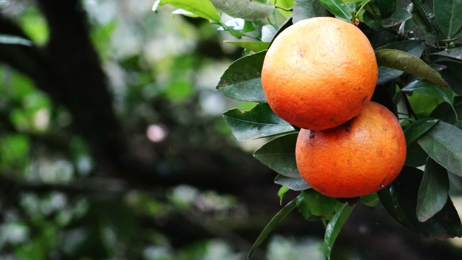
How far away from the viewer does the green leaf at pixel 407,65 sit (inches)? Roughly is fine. 17 inches
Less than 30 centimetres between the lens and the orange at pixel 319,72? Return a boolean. false
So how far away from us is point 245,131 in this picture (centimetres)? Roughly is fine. 52 centimetres
